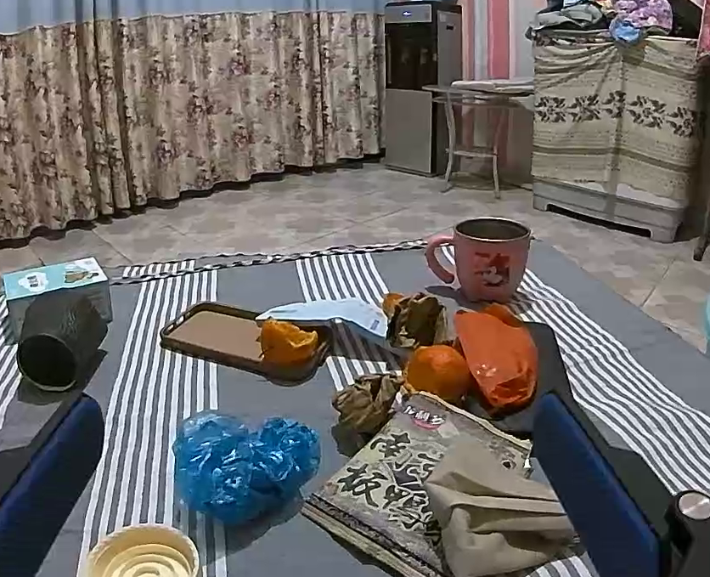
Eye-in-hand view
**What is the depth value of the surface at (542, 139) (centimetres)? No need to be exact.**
It's 228 cm away.

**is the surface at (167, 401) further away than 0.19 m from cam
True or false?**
True

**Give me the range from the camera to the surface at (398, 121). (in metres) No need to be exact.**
3.06 m, roughly.

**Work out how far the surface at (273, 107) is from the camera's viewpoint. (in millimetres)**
Approximately 2770 mm.

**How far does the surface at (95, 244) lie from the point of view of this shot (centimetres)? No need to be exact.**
The depth is 205 cm.

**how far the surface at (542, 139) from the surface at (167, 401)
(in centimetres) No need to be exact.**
They're about 229 cm apart.

